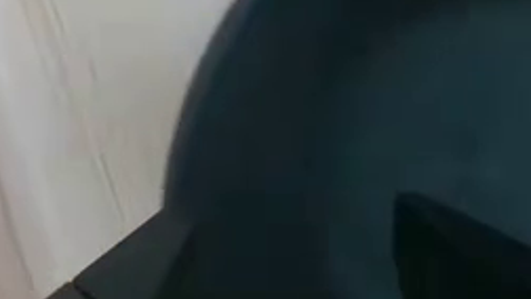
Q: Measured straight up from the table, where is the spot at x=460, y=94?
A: 2.2 cm.
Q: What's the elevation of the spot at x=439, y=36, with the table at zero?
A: 2.4 cm.
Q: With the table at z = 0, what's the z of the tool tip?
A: 7.7 cm.
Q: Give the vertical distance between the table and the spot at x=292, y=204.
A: 3.7 cm.
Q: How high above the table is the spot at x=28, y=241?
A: 0.0 cm.
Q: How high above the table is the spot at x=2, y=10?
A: 0.0 cm.
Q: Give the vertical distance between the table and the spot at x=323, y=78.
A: 3.4 cm.
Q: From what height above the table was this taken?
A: 18.4 cm.
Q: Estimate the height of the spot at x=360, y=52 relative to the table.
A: 2.9 cm.
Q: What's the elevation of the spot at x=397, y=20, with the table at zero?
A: 2.9 cm.
